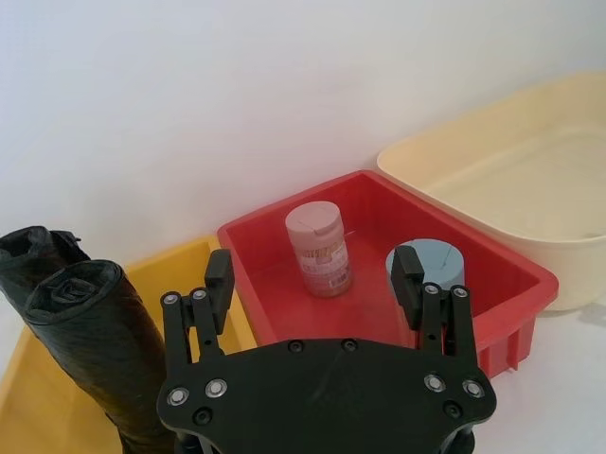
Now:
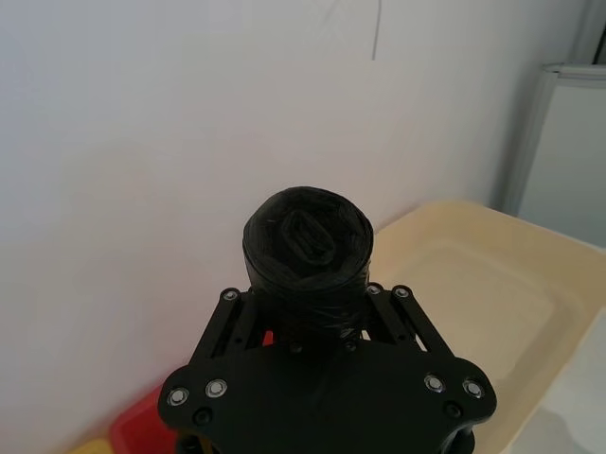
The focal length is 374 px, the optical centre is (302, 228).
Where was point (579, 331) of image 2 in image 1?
out of view
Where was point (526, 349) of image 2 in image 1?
out of view
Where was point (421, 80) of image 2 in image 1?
out of view
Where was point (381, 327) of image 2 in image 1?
on the gripper
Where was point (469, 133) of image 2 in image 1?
out of view
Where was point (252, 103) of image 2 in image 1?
out of view
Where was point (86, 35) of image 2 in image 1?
out of view
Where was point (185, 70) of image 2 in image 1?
out of view
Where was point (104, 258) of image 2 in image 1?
[217, 82]
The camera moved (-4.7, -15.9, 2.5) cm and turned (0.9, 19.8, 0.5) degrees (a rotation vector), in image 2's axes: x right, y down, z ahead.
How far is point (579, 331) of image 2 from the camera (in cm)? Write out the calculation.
Match in image 1: out of view, so can't triangulate
Depth by eye ≈ 41.7 cm
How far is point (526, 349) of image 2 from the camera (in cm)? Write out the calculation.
Match in image 1: out of view, so can't triangulate
Depth by eye ≈ 43.1 cm
